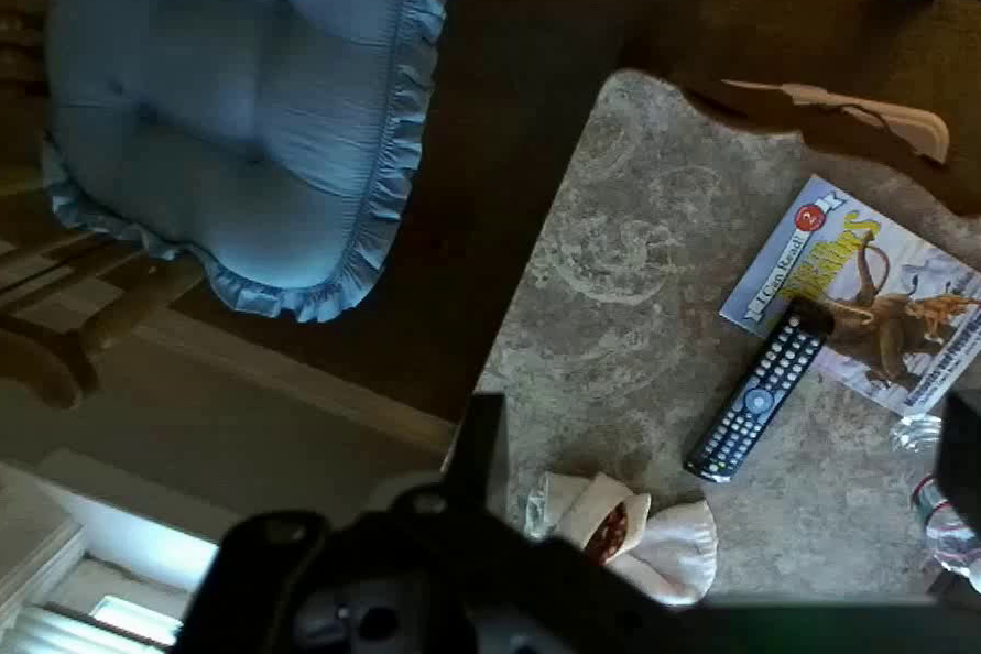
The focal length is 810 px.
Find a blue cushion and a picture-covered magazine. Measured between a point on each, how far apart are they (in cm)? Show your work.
Blue cushion: at (242, 100), depth ≈ 86.3 cm
Picture-covered magazine: at (890, 298), depth ≈ 73.7 cm
Gap in the image plane ≈ 67.8 cm
Depth gap = 86.3 - 73.7 = 12.6 cm
Distance = √(gap in the image plane² + depth gap²) = √(67.8² + 12.6²) = 69.0 cm
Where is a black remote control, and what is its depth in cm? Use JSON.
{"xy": [758, 398], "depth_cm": 76.0}
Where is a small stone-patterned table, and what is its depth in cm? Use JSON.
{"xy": [582, 298], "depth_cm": 77.0}
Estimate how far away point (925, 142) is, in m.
1.07
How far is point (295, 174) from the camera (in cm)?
88.3
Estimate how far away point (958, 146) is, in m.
1.24
